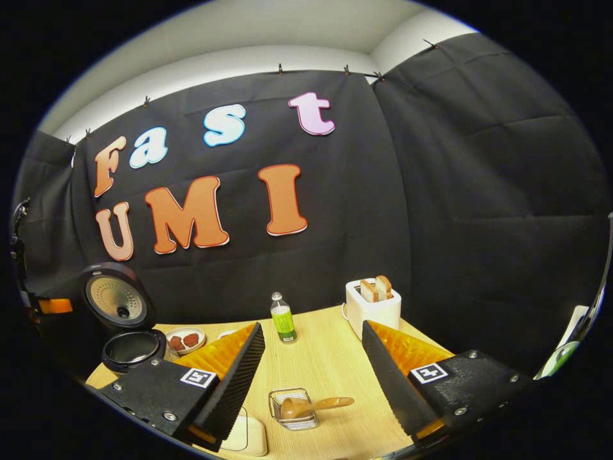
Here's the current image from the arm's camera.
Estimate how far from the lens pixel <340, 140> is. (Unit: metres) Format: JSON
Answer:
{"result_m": 0.836}
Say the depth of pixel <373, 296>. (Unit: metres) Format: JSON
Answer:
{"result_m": 0.487}
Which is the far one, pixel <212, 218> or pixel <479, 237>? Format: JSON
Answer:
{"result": "pixel <212, 218>"}
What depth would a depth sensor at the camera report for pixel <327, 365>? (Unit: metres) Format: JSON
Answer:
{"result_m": 0.419}
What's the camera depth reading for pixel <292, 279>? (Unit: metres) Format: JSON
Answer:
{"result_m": 0.835}
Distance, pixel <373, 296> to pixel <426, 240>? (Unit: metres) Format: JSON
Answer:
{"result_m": 0.483}
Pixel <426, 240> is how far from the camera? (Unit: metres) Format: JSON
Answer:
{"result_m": 0.783}
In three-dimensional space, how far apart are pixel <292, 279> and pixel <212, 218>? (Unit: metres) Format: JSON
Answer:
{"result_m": 0.440}
